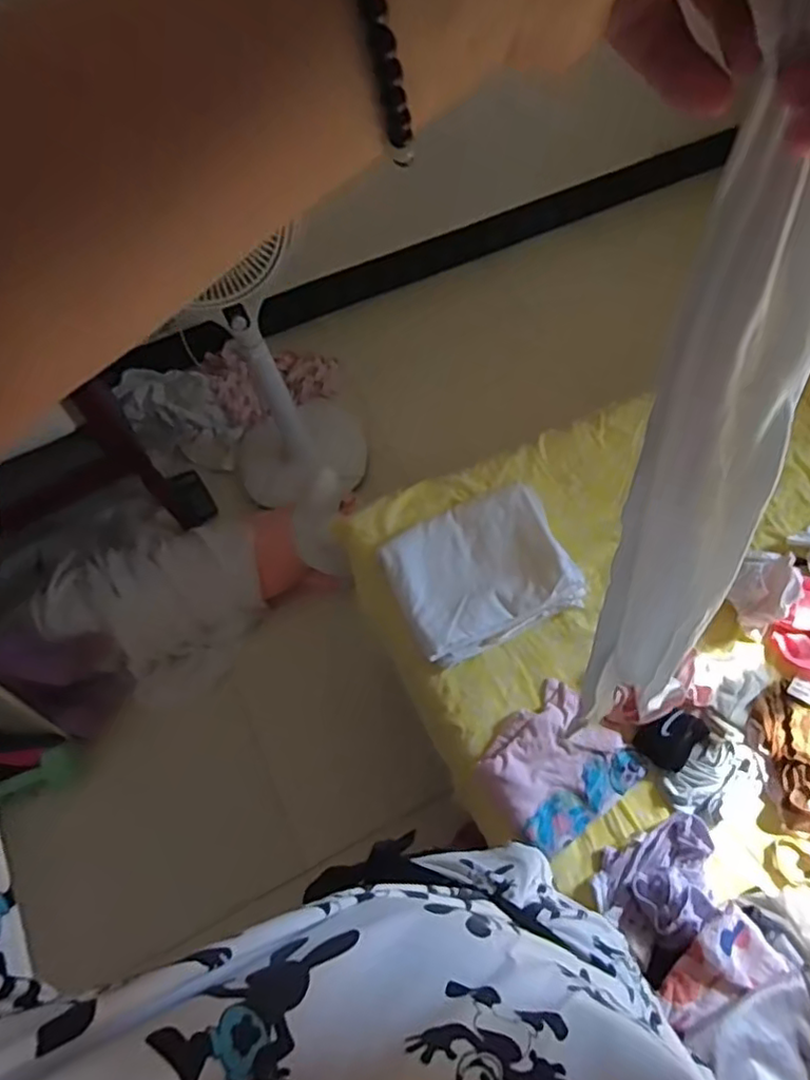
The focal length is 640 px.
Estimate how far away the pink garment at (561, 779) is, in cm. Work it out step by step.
Endpoints: (516, 837), (620, 736)
Actual size: about 20.4 cm
Size in the image = sqrt((620 - 516)^2 + (837 - 736)^2) = 145 px
Depth = focal length * actual size / size in the image = 640 * 20.4 / 145 = 90.0 cm
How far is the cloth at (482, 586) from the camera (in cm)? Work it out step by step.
Endpoints: (402, 611), (556, 539)
Actual size: about 27.2 cm
Size in the image = sqrt((556 - 402)^2 + (611 - 539)^2) = 170 px
Depth = focal length * actual size / size in the image = 640 * 27.2 / 170 = 102.4 cm
